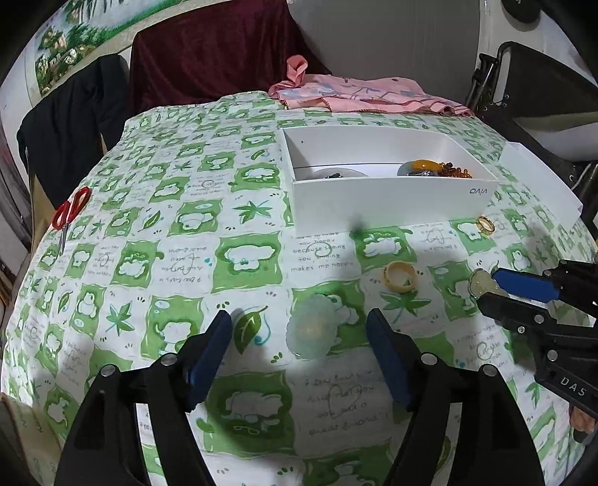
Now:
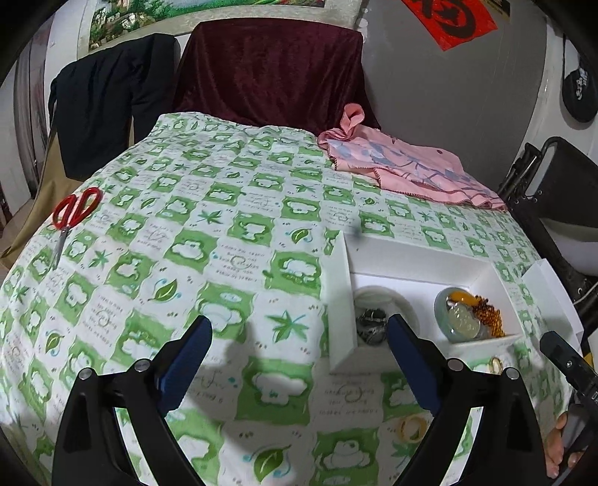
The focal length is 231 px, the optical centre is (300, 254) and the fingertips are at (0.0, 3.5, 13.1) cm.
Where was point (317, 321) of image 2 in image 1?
[279, 202]
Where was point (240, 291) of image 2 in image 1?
[210, 200]
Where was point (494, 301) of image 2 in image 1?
[459, 164]
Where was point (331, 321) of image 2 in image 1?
[291, 198]
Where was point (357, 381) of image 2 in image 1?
[325, 239]
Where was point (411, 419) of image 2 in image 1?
[393, 265]
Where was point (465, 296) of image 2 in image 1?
[426, 163]
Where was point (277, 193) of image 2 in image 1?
[236, 136]
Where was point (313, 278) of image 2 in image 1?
[271, 176]
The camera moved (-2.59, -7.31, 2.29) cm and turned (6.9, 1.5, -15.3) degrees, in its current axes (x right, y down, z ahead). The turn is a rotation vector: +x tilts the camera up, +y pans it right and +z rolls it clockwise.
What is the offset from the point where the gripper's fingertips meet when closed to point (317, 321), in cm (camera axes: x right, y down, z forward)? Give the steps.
Match in image 1: (279, 202)
Lens distortion: small
Corrected for the turn = (279, 202) rotated by (-6.9, -1.5, 15.3) degrees = (284, 226)
Shift in y = 226 - 321 = -95 px
Pixels from centre = 226 - 254 = -28 px
Depth = (focal length · move down - pixels from centre · move ahead) / shift = (231 · (-7.31) - (-28) · 2.29) / (-95) = (-1688.61 - (-64.12)) / (-95) = -1624.49 / (-95) = 17.1 cm
Right of the camera ≈ 1.4 cm
Down from the camera ≈ 5.1 cm
From the fingertips = (right, down, depth) - fingertips = (1.4, 5.1, 17.1) - (0.0, 3.5, 13.1) = (1.4, 1.6, 4.0) cm
Between the fingers? no
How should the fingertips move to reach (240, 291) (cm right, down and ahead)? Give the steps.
Match in image 1: (210, 200)
Lens distortion: too large to triangulate
Depth by eye ≈ 17.1 cm
Right of the camera ≈ -4.6 cm
Down from the camera ≈ 2.8 cm
From the fingertips = (right, down, depth) - fingertips = (-4.6, 2.8, 17.1) - (0.0, 3.5, 13.1) = (-4.6, -0.7, 4.0) cm
Between the fingers? no
